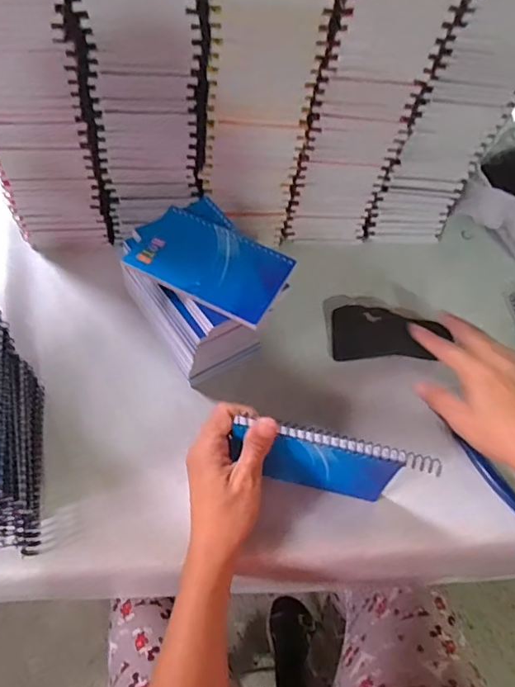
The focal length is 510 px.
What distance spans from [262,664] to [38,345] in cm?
88.6

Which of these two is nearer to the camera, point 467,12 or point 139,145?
point 467,12

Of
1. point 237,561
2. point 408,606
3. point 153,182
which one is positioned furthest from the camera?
point 408,606

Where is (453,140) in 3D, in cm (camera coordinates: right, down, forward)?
(18.9, -19.6, 50.8)

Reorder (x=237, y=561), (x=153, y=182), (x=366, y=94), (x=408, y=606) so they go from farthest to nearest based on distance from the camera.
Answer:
1. (x=408, y=606)
2. (x=153, y=182)
3. (x=366, y=94)
4. (x=237, y=561)

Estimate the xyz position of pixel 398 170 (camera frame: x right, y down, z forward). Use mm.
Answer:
(145, -179, 540)

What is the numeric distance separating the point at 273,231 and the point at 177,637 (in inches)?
15.83

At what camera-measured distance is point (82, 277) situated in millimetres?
539

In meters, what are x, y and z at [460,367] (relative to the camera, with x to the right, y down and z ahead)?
(0.165, 0.020, 0.423)

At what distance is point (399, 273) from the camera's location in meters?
0.62

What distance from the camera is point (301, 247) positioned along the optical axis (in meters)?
0.59

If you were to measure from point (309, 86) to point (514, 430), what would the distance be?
0.32m

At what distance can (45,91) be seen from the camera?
1.369 feet

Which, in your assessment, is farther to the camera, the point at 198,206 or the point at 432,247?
the point at 432,247

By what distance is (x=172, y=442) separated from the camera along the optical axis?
458 mm

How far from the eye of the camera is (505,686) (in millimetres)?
1067

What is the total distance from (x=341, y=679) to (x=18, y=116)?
2.079 feet

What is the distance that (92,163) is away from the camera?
1.555 feet

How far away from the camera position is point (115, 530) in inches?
16.45

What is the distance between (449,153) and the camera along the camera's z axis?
0.52 meters

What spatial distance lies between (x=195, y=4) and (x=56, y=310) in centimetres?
29.9

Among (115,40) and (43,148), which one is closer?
(115,40)

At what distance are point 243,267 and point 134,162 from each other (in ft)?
0.50
